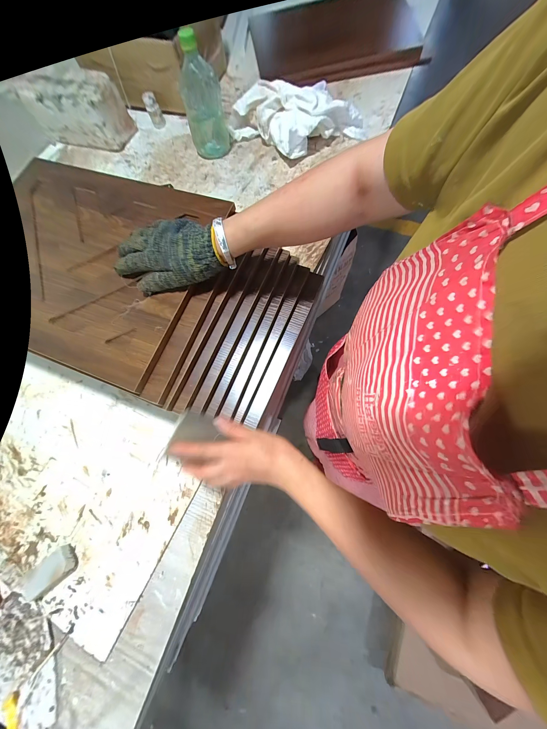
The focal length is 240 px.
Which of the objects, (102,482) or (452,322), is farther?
(102,482)

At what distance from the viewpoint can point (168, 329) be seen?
1.116 feet

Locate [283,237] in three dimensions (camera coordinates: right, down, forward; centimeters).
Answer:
(1.4, -17.2, 32.6)

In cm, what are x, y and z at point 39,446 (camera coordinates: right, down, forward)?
(-42.0, 14.7, 43.4)

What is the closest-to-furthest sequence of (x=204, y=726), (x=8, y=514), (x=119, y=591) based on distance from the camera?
(x=119, y=591) < (x=8, y=514) < (x=204, y=726)

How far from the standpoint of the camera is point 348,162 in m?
0.275

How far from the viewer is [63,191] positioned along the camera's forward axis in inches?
17.49

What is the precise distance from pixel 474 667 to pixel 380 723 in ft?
4.799

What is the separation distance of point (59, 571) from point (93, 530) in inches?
2.23

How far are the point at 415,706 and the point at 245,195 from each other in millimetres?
1922

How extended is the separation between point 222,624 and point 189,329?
1419 mm

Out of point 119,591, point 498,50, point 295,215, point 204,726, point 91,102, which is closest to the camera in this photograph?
point 498,50

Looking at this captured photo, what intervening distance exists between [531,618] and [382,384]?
161 mm

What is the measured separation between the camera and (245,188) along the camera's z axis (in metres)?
0.566

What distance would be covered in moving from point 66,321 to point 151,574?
0.401 meters

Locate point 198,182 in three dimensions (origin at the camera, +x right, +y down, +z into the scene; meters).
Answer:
(-0.181, -0.439, 0.585)

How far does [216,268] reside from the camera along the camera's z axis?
339 millimetres

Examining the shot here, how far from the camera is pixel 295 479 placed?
0.916 feet

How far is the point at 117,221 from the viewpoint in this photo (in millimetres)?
412

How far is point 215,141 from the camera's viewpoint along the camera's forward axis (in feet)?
1.901

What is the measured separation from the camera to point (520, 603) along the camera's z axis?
0.154m

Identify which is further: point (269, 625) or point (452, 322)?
point (269, 625)

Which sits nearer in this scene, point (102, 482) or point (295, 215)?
point (295, 215)
